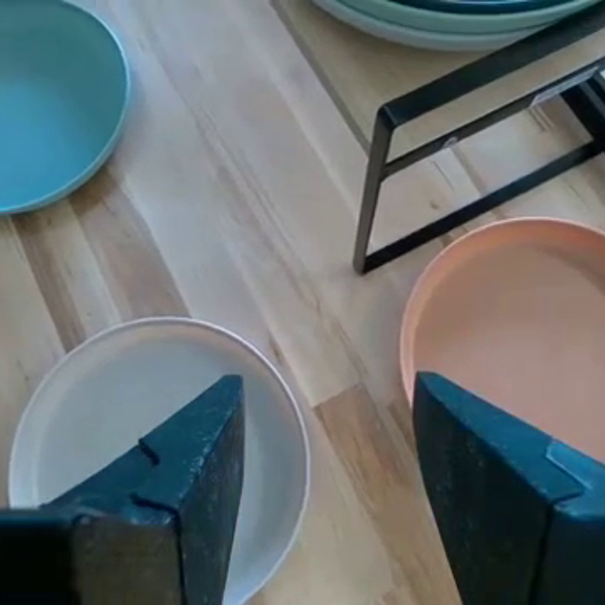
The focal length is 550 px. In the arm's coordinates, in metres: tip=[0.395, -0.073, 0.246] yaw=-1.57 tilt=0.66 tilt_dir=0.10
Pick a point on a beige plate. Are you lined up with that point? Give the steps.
Beige plate: at (113, 404)
Where the gripper would land, going straight down: (327, 447)
Offset right in the picture ≈ -0.141 m
Offset up in the picture ≈ 0.028 m
Picture right, in the arm's axes = (cos(yaw), sin(yaw)) = (cos(-1.57), sin(-1.57)) = (0.001, -1.000)
Picture up, in the arm's axes = (-sin(yaw), cos(yaw)) = (1.000, 0.001)
Move = offset right × picture right + offset up × picture up = -0.141 × (0.001, -1.000) + 0.028 × (1.000, 0.001) = (0.028, 0.141) m
Goal = tip + move = (0.395, -0.073) + (0.028, 0.141) = (0.423, 0.068) m
Length of the move = √(0.028² + 0.141²) = 0.144 m
Lined up (within 0.02 m)? 0.144 ≥ 0.02, so no
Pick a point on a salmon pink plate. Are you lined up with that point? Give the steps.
Salmon pink plate: at (558, 352)
Where the gripper would land, going straight down: (327, 447)
Offset right in the picture ≈ 0.155 m
Offset up in the picture ≈ 0.061 m
Picture right, in the arm's axes = (cos(yaw), sin(yaw)) = (cos(-1.57), sin(-1.57)) = (0.001, -1.000)
Picture up, in the arm's axes = (-sin(yaw), cos(yaw)) = (1.000, 0.001)
Move = offset right × picture right + offset up × picture up = 0.155 × (0.001, -1.000) + 0.061 × (1.000, 0.001) = (0.061, -0.155) m
Goal = tip + move = (0.395, -0.073) + (0.061, -0.155) = (0.456, -0.228) m
Length of the move = √(0.061² + (-0.155)²) = 0.167 m
Lined up (within 0.02 m)? 0.167 ≥ 0.02, so no
